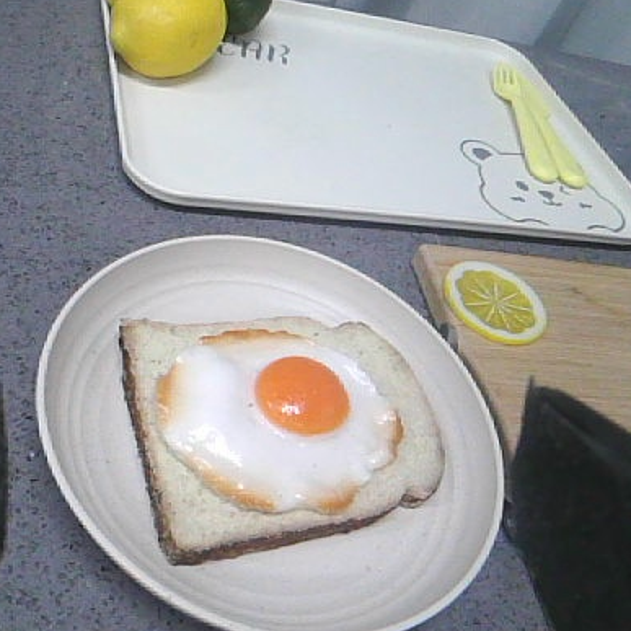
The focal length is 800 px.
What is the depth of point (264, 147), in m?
0.519
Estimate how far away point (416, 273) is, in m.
0.464
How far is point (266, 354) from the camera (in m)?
0.352
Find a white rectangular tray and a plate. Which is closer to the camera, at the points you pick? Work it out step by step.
White rectangular tray: pixel (348, 114), depth ≈ 58.0 cm
Plate: pixel (356, 587), depth ≈ 30.6 cm
Comparison: 30.6 < 58.0
Answer: plate
